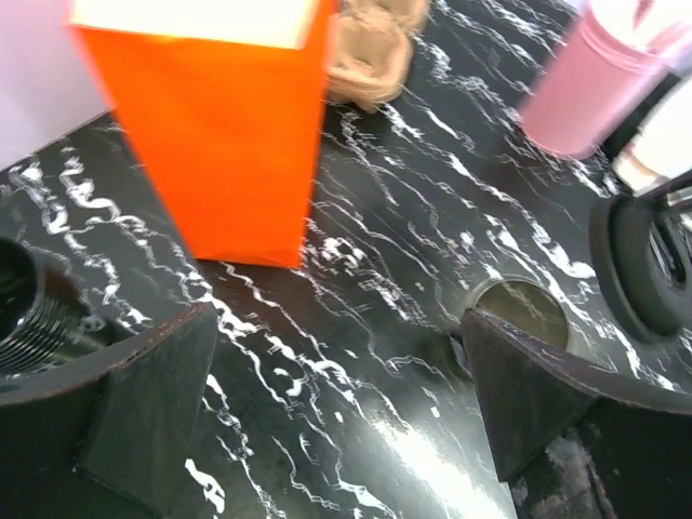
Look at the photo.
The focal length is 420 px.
The estimated depth of the spot at (549, 377) from the camera is 8.8 centimetres.
By my estimate, the spot at (452, 407) is 39.9 centimetres from the camera.
The nearer to the camera, of the spot at (169, 52) and the spot at (20, 436), is the spot at (20, 436).
The distance from the camera to the spot at (655, 147) is 50.2 centimetres.
In this image, the depth of the spot at (215, 377) is roughly 39.1 centimetres.
